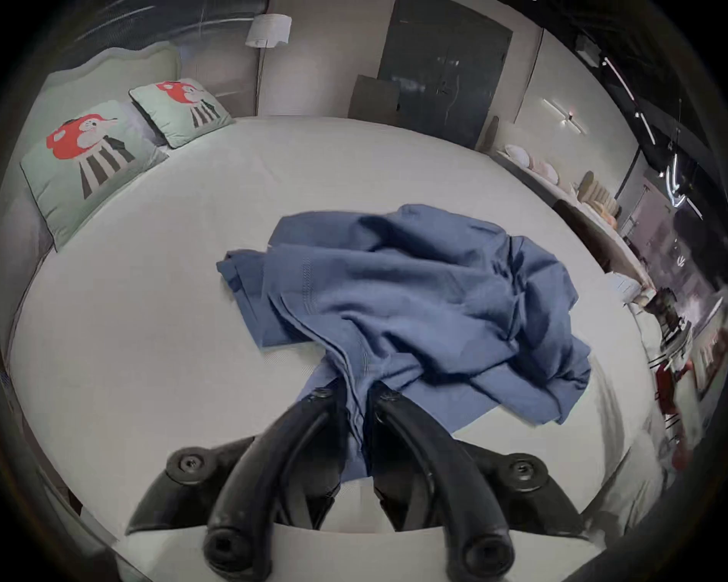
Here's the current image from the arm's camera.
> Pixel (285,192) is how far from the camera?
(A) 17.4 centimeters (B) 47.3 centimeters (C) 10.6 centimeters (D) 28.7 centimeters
(D) 28.7 centimeters
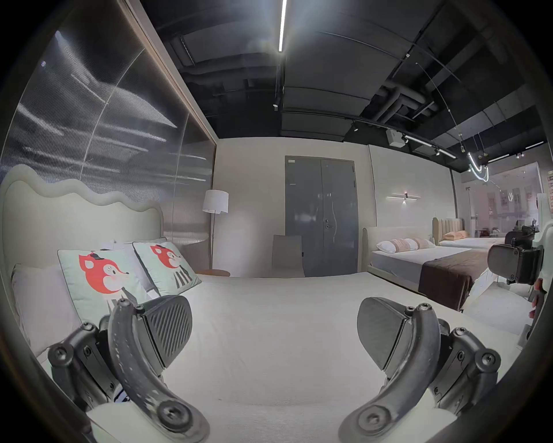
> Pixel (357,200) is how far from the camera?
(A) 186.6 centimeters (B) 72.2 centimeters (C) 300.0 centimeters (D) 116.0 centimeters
(C) 300.0 centimeters
